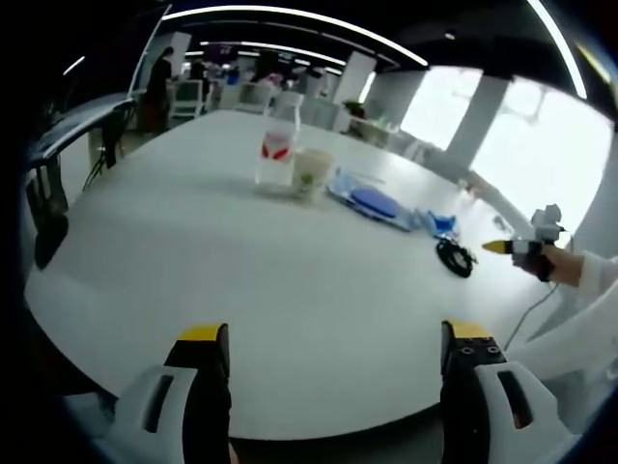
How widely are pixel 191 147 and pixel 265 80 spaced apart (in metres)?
2.314

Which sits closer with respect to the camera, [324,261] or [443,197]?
[324,261]

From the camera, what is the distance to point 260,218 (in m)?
0.286

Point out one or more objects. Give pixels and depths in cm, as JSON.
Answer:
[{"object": "white table", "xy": [193, 290], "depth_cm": 16.9}]

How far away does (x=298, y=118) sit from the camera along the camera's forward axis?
28.5 cm

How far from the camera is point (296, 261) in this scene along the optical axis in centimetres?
25.0

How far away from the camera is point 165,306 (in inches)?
5.59

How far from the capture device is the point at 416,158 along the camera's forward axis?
264.0 centimetres

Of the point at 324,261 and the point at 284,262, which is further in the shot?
the point at 324,261

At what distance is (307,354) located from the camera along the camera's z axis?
0.166 metres

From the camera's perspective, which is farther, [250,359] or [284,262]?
[284,262]

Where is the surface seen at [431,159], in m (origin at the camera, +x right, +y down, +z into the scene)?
(1.501, -1.158, 2.587)

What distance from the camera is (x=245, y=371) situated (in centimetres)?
13.4

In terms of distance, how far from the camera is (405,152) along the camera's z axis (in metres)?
2.730

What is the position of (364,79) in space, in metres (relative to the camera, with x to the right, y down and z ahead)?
(0.947, -4.198, 4.204)

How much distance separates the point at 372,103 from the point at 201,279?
6.129 metres

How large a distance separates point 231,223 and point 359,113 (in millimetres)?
3498

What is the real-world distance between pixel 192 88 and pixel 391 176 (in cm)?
261.2
